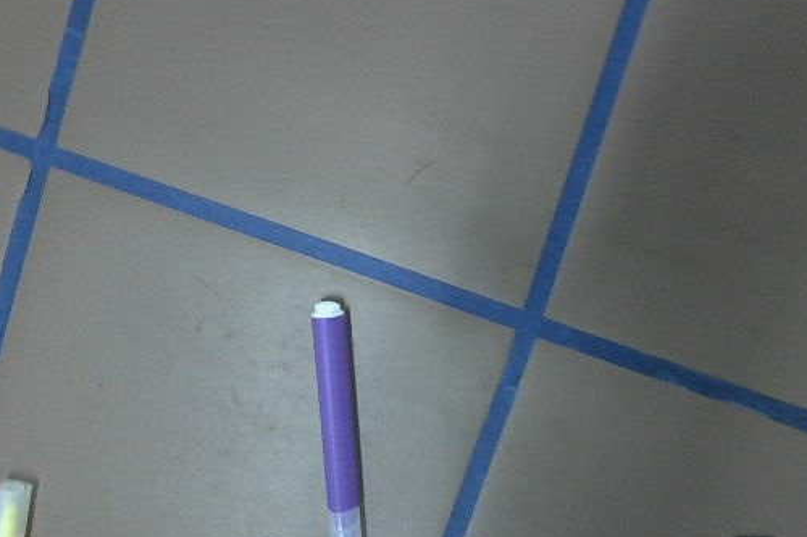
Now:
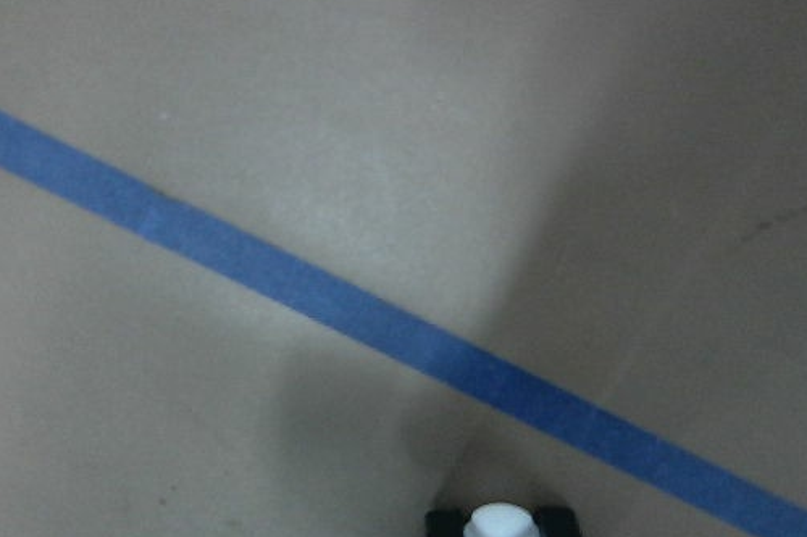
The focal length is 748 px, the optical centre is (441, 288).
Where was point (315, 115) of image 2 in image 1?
[243, 154]
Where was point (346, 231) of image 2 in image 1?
[260, 197]
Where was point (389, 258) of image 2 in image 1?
[278, 206]
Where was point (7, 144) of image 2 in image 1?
[127, 182]
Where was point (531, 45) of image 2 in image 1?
[318, 117]
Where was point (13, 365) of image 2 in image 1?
[132, 274]
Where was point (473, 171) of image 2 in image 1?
[305, 167]
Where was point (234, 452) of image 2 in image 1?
[226, 300]
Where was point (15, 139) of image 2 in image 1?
[130, 180]
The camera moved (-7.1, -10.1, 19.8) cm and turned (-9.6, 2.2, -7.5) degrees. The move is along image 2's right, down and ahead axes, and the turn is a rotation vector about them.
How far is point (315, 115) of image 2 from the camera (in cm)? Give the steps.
In image 1: (243, 154)
Lens distortion: small
With the camera's turn undone = (243, 154) rotated by (9.6, -2.2, 7.5) degrees = (230, -11)
Shift in y = -11 - 115 = -126 px
Pixels from centre = -11 - 288 = -299 px
Depth = (focal length · move down - pixels from centre · move ahead) / shift = (748 · (-10.1) - (-299) · 19.8) / (-126) = (-7554.8 - (-5920.2)) / (-126) = -1634.6 / (-126) = 13.0 cm
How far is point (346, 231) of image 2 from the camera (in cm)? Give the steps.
In image 1: (260, 197)
Lens distortion: small
With the camera's turn undone = (260, 197) rotated by (9.6, -2.2, 7.5) degrees = (244, 38)
Shift in y = 38 - 231 = -193 px
Pixels from centre = 38 - 288 = -250 px
Depth = (focal length · move down - pixels from centre · move ahead) / shift = (748 · (-10.1) - (-250) · 19.8) / (-193) = (-7554.8 - (-4950)) / (-193) = -2604.8 / (-193) = 13.5 cm
